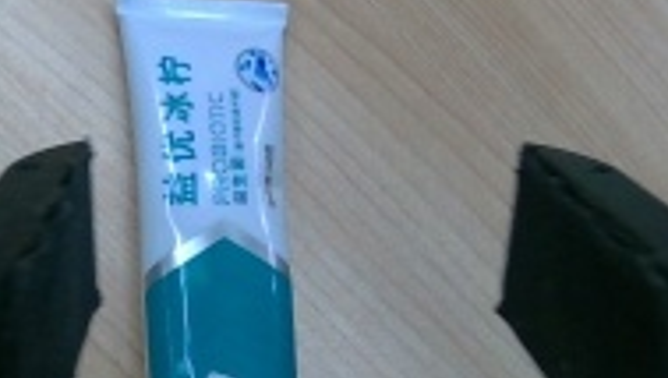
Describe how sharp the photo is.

The photo is somewhat blurry and low in resolution.

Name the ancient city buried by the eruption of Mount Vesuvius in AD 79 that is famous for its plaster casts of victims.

Pompeii

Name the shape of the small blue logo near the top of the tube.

round

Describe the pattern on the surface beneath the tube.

light wood grain

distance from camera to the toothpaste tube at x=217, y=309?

The range from the camera to the toothpaste tube at x=217, y=309 is 0.171 m.

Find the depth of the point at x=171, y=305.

Along the camera's viewing axis, the point at x=171, y=305 is 0.170 m out.

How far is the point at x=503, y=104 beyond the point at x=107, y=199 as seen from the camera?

From the viewpoint, the point at x=503, y=104 is farther than the point at x=107, y=199 by approximately 0.043 m.

